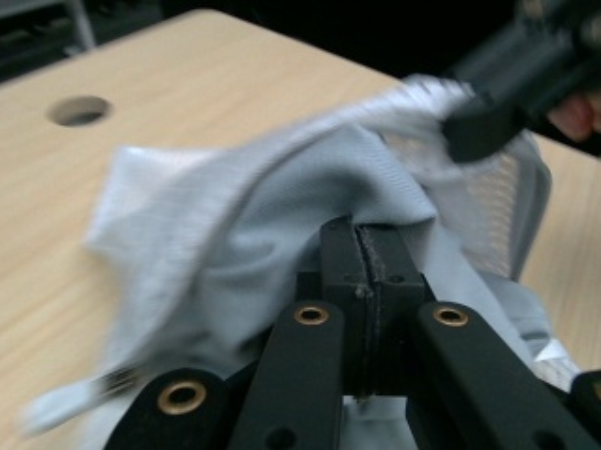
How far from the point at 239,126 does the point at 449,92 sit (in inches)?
11.55

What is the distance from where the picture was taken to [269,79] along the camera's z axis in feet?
1.391

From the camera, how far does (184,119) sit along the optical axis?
1.214 feet

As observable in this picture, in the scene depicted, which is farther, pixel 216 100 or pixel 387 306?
pixel 216 100

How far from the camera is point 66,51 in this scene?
1.704 m

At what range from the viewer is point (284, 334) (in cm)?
6.6

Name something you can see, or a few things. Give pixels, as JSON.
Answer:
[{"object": "grey cloth", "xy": [231, 216]}]

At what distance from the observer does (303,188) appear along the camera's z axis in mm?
98

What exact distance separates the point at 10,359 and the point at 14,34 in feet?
6.619

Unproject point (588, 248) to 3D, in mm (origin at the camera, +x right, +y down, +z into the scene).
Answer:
(217, 18, 294)

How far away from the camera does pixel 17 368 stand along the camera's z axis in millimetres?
216

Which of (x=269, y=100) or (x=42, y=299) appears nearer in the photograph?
(x=42, y=299)

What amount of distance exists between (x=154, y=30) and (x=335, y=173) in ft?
1.568

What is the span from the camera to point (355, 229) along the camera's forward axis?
0.322ft

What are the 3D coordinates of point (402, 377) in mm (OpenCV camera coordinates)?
(20, 30, 78)

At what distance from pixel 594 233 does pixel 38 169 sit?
1.410ft

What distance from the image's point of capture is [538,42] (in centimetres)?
11.5
